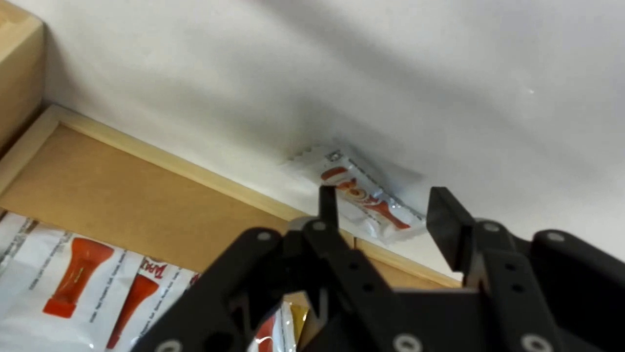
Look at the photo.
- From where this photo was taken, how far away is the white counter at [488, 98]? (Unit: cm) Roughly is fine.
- Approx. 14 centimeters.
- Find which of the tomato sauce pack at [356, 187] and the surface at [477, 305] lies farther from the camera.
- The tomato sauce pack at [356, 187].
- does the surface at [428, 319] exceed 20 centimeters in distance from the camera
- No.
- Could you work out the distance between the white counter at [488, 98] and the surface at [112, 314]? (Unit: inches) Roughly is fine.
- Approx. 6 inches.
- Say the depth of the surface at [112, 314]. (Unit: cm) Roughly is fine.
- Approx. 14 centimeters.
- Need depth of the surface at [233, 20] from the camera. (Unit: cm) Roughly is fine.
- Approx. 12 centimeters.
